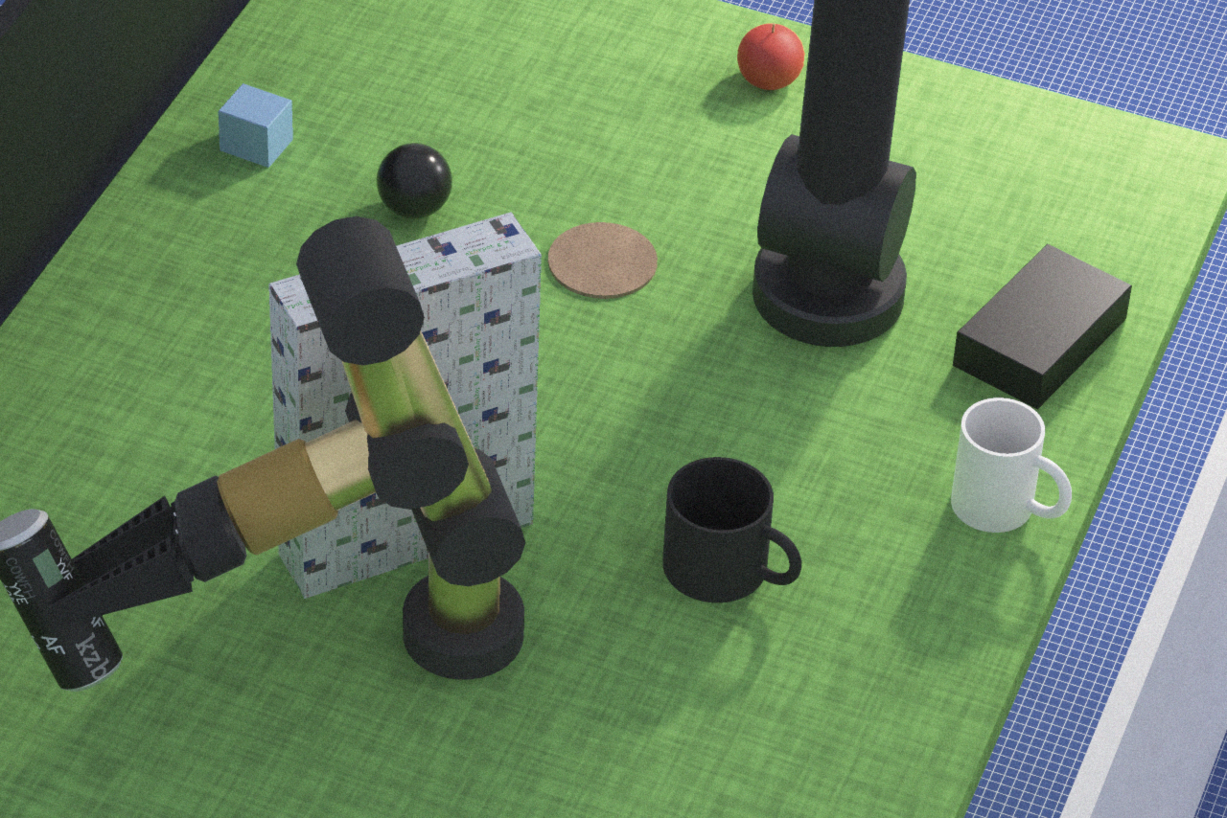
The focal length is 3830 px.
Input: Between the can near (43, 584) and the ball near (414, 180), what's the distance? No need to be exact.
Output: 0.7 m
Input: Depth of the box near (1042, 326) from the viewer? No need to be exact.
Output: 3.2 m
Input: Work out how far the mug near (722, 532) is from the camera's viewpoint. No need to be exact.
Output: 3.0 m
